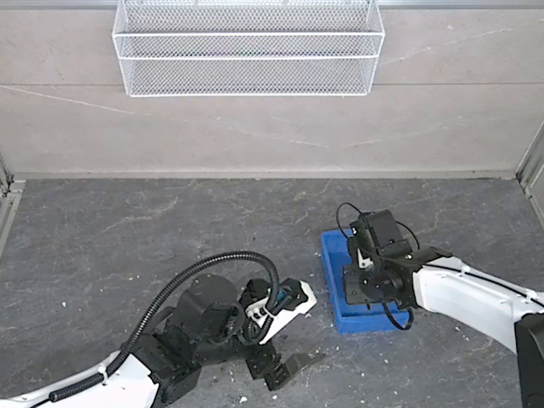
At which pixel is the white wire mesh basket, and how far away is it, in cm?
(285, 53), 90.1 cm
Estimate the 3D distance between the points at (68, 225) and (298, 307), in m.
0.643
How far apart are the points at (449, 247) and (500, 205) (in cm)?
18.1
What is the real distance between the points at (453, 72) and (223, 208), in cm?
53.5
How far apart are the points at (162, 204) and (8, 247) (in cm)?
32.4
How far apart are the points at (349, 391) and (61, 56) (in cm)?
80.0
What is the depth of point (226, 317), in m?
0.655
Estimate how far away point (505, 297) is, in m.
0.578
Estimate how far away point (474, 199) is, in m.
1.202
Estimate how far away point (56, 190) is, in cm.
121.5
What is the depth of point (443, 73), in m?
1.073
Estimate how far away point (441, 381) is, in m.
0.931
